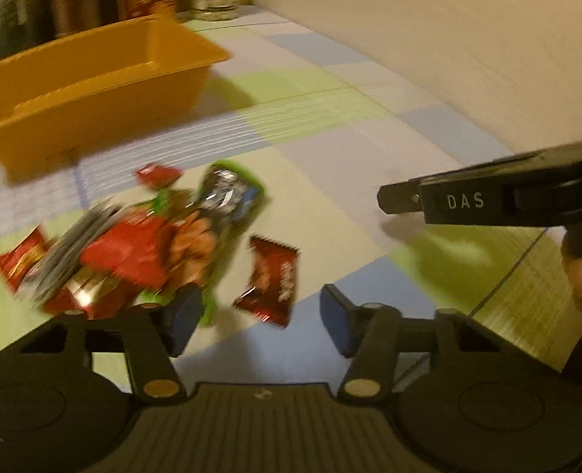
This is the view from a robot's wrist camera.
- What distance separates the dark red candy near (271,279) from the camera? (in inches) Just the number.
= 7.8
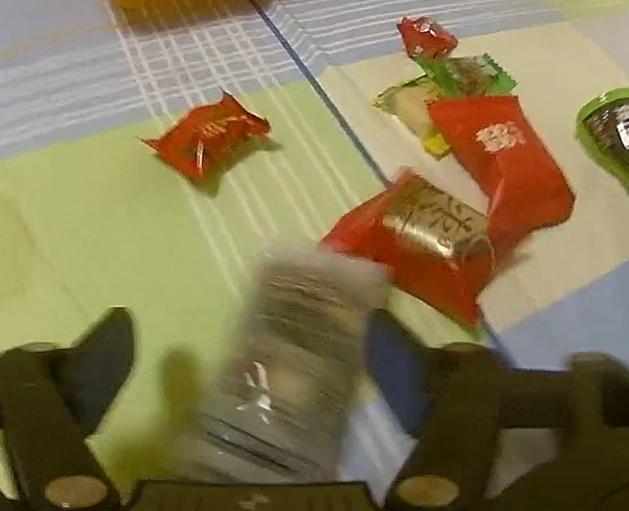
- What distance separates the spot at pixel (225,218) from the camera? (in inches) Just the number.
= 8.8
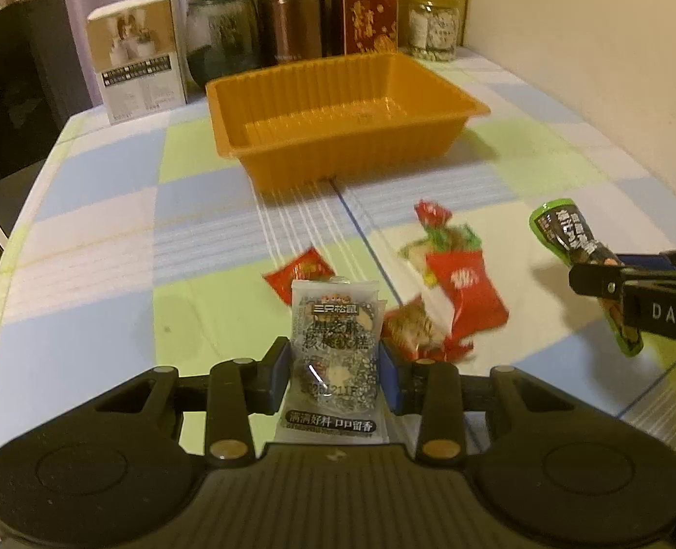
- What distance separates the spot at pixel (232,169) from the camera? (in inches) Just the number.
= 14.3
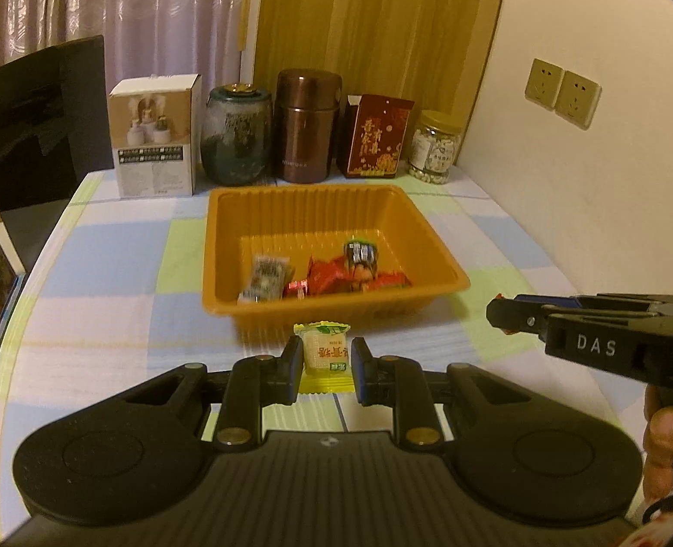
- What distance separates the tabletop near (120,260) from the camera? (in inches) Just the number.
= 13.9
